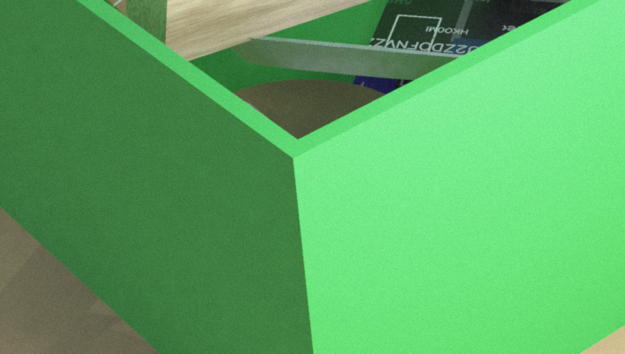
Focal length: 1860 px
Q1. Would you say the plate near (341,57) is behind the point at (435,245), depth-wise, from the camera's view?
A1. Yes.

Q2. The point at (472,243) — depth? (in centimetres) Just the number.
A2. 90.7

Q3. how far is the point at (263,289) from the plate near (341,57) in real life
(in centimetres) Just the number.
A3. 21.2

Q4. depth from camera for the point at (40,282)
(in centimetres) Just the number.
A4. 109.5

